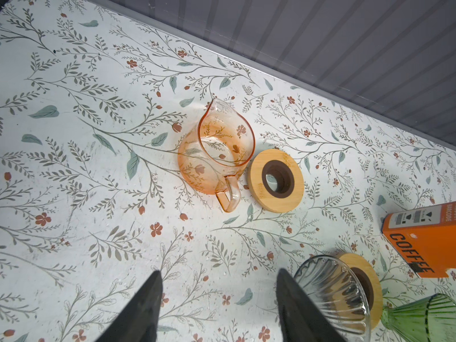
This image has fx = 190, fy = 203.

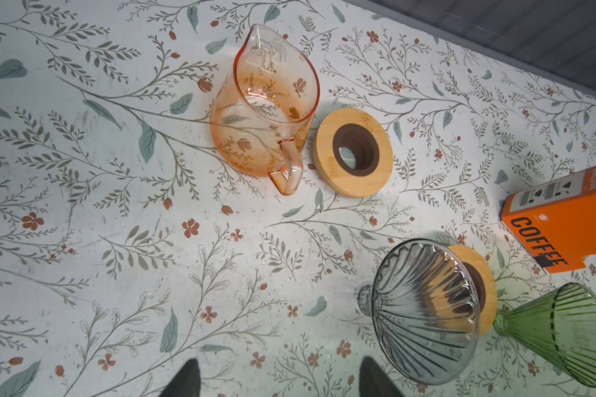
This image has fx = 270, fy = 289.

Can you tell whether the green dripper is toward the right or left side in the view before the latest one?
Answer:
right
